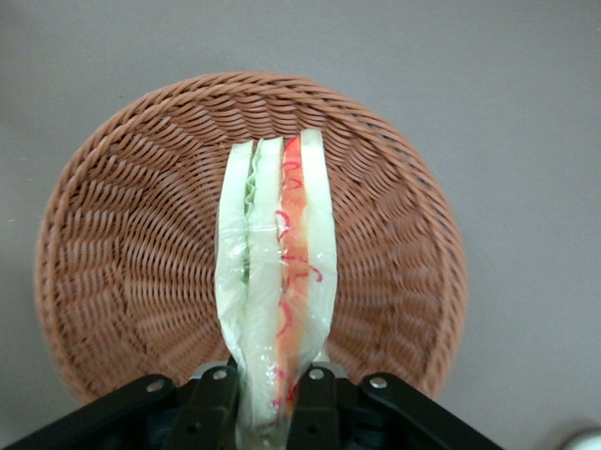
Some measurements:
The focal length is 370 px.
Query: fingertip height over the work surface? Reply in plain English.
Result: The drop is 13.5cm.
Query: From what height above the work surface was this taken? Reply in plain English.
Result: It's 29.1cm up.
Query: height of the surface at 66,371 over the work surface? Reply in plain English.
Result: Its height is 5.4cm.
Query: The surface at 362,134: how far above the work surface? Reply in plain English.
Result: It's 5.8cm up.
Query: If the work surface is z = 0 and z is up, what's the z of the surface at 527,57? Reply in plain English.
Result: It's 0.0cm up.
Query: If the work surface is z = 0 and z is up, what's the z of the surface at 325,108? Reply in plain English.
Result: Its height is 5.8cm.
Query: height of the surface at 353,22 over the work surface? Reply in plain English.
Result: It's 0.0cm up.
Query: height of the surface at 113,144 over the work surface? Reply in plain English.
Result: It's 5.2cm up.
